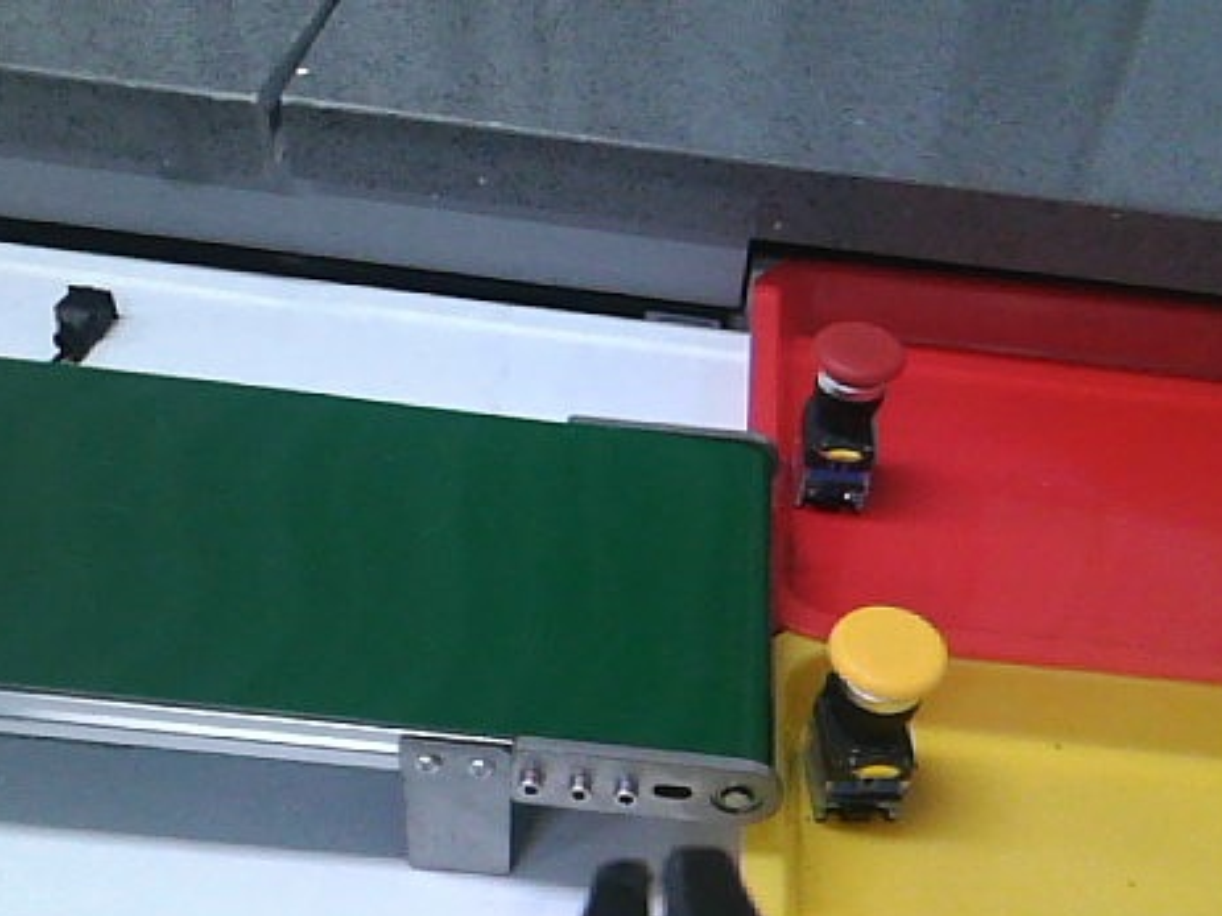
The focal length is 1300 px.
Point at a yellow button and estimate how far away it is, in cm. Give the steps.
Position in the image: (888, 653)
Opposite edges: (830, 654), (946, 654)
Size in pixels = 946 − 830 = 116 px
Actual size ≈ 3.6 cm
Depth = focal length × actual size / size in pixels = 1300 × 3.6 / 116 = 40.3 cm
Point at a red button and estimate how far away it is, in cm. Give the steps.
Position in the image: (859, 355)
Opposite edges: (816, 356), (903, 356)
Size in pixels = 903 − 816 = 87 px
Actual size ≈ 3.5 cm
Depth = focal length × actual size / size in pixels = 1300 × 3.5 / 87 = 52.3 cm
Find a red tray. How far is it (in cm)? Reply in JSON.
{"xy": [1128, 487], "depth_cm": 59.2}
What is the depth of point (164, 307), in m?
0.63
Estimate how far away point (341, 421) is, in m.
0.47
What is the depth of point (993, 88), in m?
0.65
